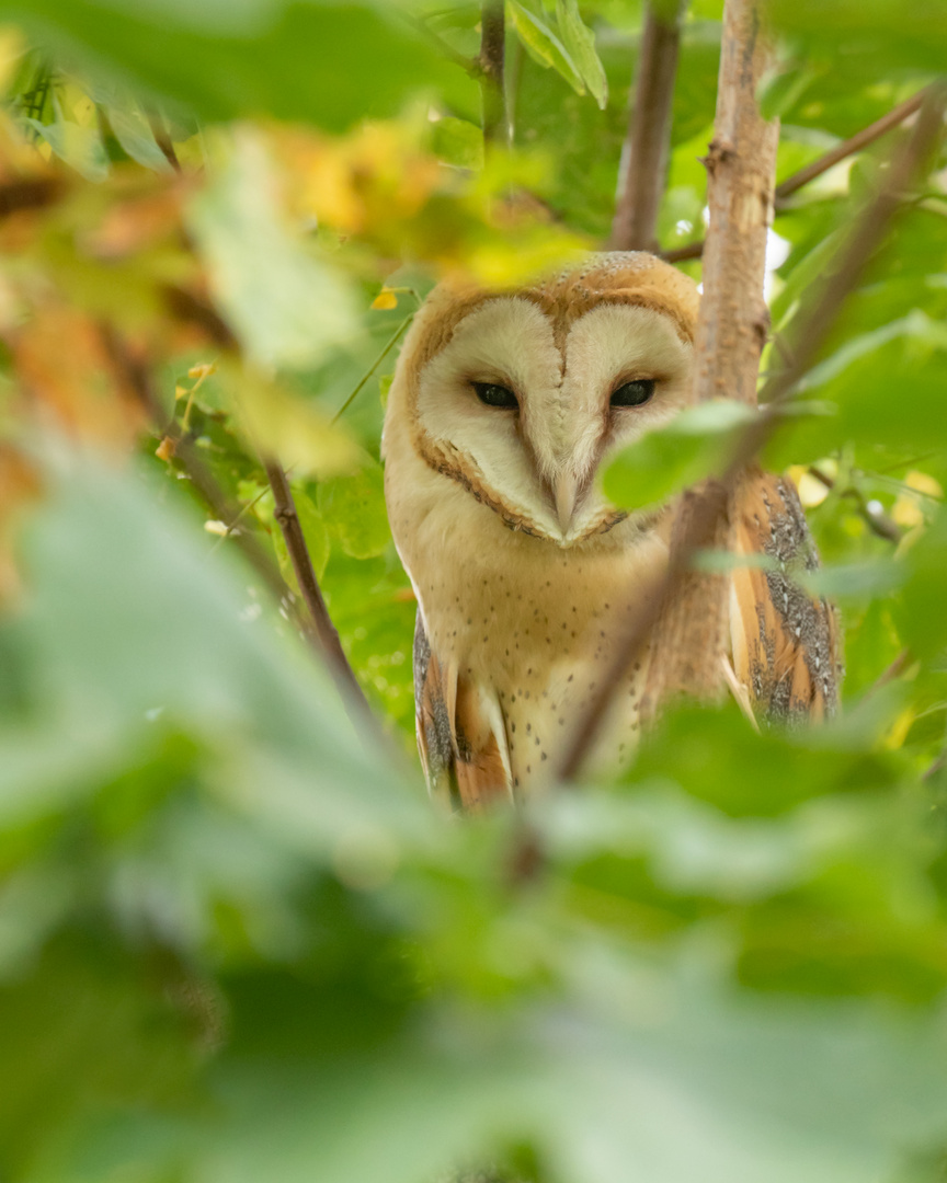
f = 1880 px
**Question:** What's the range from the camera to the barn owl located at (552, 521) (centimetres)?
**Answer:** 59.2 centimetres

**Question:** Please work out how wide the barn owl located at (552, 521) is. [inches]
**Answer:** 6.1 inches

